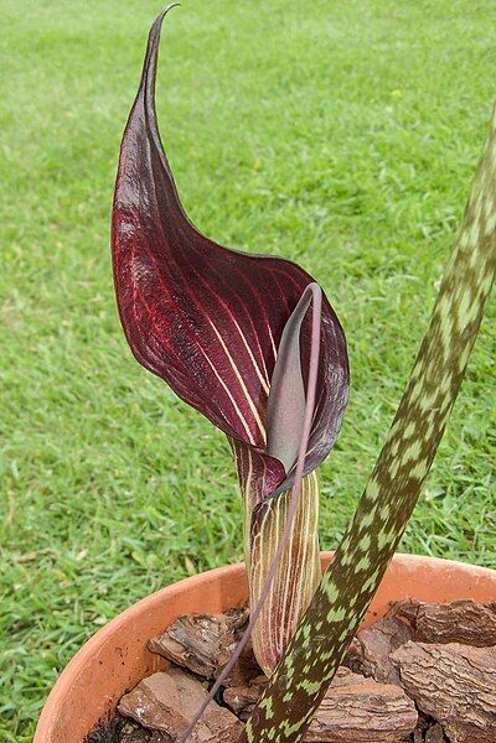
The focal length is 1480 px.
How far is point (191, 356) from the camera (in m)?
0.592
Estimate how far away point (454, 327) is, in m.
0.484
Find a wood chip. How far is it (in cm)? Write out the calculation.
Pixel: (362, 713)
Edge pixels: (314, 717), (414, 710)
Apparent size = sqrt((414 - 314)^2 + (717 - 710)^2) = 100 px
Real size: about 4.3 cm
Distance = focal length * real size / apparent size = 1480 * 4.3 / 100 = 63.6 cm
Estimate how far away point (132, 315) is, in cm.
57.5
